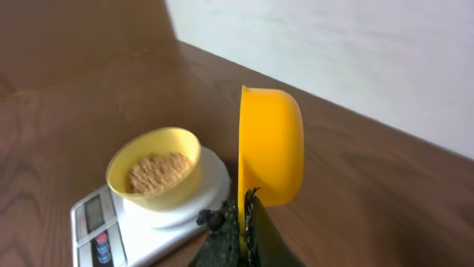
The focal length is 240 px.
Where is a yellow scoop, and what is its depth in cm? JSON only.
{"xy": [270, 133], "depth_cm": 10.3}
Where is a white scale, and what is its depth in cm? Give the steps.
Pixel: (126, 236)
Edge pixels: (72, 246), (230, 185)
Size in the image = sqrt((230 - 72)**2 + (246 - 185)**2) = 169 px
Actual size ~ 21.6 cm
Distance = focal length * actual size / size in the image = 240 * 21.6 / 169 = 30.7 cm
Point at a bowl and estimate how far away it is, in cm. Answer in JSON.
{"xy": [172, 139], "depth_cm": 34.9}
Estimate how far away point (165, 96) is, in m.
0.630
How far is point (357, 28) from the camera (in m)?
0.361
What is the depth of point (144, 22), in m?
0.940
